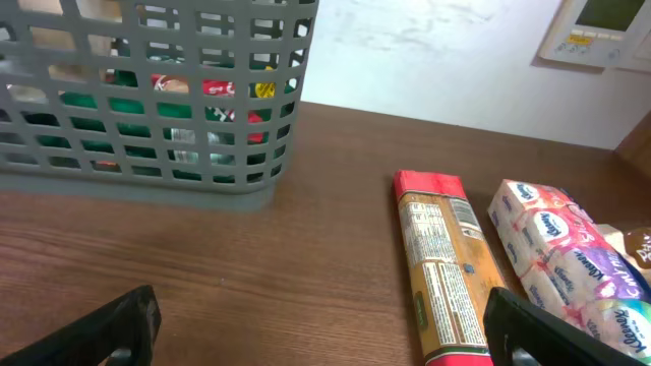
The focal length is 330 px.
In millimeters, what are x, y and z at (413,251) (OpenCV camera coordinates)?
(84, 65, 306)

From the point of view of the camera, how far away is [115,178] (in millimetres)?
308

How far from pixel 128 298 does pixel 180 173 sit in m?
0.24

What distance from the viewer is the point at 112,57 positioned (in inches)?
8.92

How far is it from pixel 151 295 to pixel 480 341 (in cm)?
22.5

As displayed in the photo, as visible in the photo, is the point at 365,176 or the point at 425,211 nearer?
the point at 425,211

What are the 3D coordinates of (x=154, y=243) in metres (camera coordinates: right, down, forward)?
(-0.155, 0.057, 0.303)

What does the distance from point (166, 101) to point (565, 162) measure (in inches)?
24.13

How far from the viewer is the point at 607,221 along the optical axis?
1.422ft

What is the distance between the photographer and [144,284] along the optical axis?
269 millimetres

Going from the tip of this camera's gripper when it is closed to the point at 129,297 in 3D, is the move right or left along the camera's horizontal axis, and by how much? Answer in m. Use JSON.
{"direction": "left", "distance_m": 0.049}

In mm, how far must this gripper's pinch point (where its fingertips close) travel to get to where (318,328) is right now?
182

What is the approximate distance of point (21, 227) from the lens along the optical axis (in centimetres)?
29.8

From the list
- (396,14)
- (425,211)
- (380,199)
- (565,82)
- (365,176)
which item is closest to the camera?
(425,211)

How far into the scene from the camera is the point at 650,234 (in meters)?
0.33

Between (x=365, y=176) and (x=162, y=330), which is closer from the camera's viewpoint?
(x=162, y=330)

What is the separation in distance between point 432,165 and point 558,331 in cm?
43.8

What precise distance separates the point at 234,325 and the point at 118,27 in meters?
0.22

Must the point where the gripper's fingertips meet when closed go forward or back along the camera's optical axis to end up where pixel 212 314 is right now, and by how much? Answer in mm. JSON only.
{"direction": "forward", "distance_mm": 161}

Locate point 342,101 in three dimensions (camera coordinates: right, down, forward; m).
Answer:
(0.036, -0.148, 0.606)

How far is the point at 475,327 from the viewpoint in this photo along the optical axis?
0.782 ft

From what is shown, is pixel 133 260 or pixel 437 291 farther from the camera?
pixel 133 260

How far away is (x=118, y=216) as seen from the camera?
323mm

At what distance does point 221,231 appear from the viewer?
32.6 cm

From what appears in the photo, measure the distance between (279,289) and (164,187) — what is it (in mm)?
151

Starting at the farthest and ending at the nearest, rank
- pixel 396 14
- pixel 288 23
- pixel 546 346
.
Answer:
pixel 396 14 > pixel 288 23 > pixel 546 346

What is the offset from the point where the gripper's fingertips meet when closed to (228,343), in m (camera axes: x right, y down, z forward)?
(-0.069, 0.083, 0.145)
